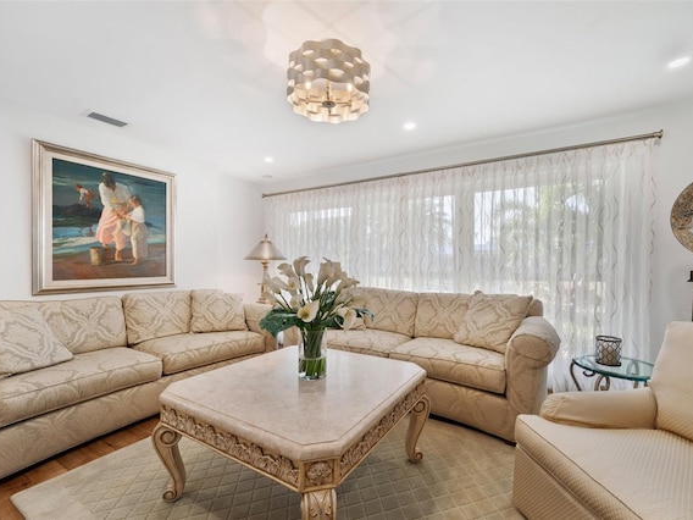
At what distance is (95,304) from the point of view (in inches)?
108

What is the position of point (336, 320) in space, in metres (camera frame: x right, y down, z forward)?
(-0.05, 0.31, 1.58)

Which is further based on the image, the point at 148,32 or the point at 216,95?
the point at 216,95

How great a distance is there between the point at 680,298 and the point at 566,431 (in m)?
1.99

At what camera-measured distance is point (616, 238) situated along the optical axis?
97.1 inches

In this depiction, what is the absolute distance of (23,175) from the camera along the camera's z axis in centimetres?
259

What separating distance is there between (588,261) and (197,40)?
10.7ft

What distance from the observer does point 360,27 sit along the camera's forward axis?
1557 millimetres

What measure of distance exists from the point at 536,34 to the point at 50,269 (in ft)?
12.8

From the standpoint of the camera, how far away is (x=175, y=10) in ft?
5.02

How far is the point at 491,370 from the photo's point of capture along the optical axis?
2065 millimetres

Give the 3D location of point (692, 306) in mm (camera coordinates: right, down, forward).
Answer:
(2607, 353, 2190)

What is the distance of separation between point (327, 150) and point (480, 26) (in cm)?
207

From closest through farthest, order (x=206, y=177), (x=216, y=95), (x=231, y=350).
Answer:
(x=216, y=95)
(x=231, y=350)
(x=206, y=177)

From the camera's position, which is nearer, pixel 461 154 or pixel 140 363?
pixel 140 363

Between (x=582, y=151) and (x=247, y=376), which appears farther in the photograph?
(x=582, y=151)

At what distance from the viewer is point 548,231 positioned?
8.88 ft

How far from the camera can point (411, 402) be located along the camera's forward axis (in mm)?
1600

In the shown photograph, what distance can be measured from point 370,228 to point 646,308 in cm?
265

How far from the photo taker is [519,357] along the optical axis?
1.98m

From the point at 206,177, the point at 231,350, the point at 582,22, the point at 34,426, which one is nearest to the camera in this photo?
the point at 582,22

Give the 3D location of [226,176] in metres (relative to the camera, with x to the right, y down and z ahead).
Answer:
(-1.63, -1.14, 4.28)

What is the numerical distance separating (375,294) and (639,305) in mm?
2274
